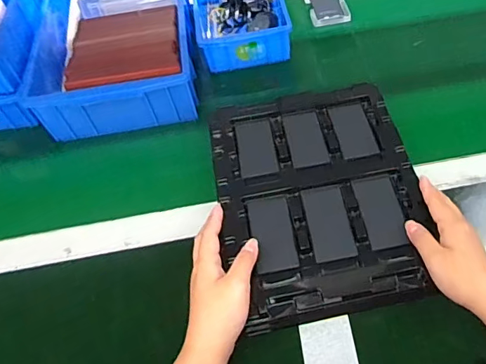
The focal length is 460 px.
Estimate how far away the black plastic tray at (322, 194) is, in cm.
52.1
